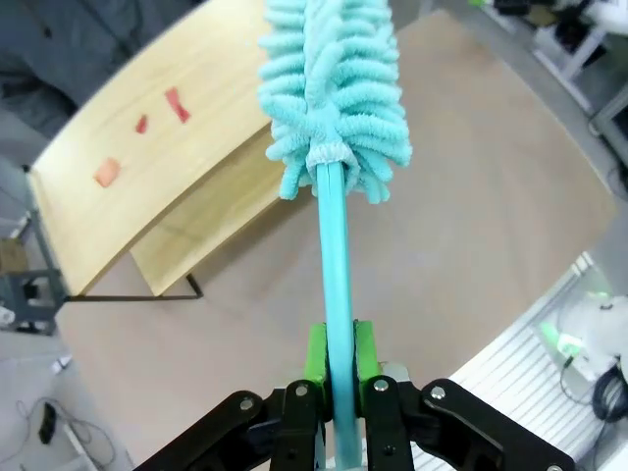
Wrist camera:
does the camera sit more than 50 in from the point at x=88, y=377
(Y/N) N.
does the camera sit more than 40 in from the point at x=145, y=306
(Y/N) N.
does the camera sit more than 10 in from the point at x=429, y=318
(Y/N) Y.
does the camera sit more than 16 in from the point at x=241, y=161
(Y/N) Y.
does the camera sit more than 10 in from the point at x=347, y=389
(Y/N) N.
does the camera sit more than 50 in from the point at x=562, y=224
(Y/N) N.
